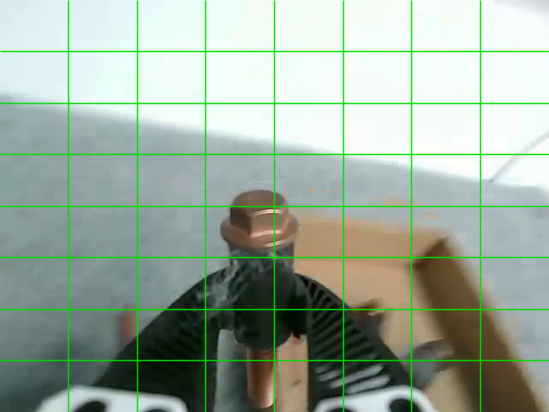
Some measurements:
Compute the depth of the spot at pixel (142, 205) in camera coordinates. Its depth is about 32.0 cm.
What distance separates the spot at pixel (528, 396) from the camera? It's roughly 22.0 cm from the lens.
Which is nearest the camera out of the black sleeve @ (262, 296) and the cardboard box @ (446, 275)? Pretty sure it's the black sleeve.
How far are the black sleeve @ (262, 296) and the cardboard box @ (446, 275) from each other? Best guess: 24.4 cm.
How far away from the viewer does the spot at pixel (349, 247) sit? The depth is 31.5 cm.
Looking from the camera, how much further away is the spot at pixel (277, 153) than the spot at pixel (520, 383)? I'd say 22.3 cm.
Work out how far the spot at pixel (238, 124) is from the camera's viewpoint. Roughly 45.1 cm from the viewpoint.
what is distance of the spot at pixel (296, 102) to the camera 44.4 cm or so.
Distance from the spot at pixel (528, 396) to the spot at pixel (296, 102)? Roughly 34.4 cm.
